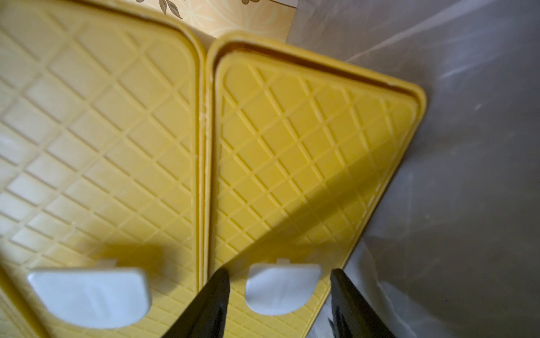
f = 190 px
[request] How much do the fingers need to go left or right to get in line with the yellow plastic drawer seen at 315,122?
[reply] 0.013 m to the right
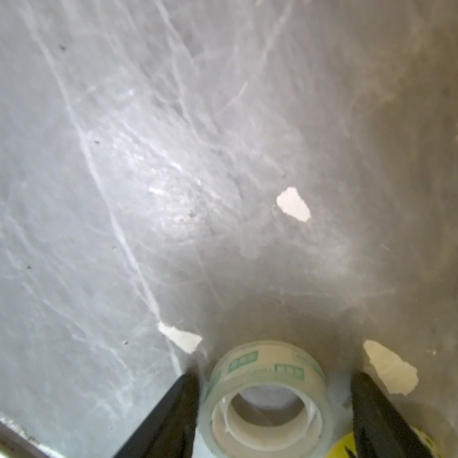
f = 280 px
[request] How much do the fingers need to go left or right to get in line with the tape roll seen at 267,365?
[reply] 0.001 m to the left
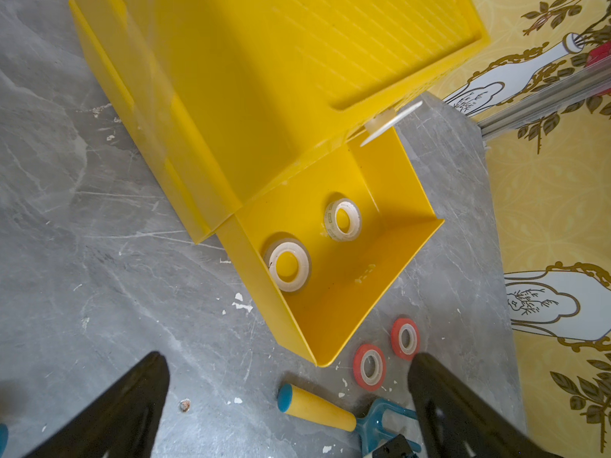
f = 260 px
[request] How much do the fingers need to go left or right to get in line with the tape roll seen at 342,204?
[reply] 0.060 m to the right
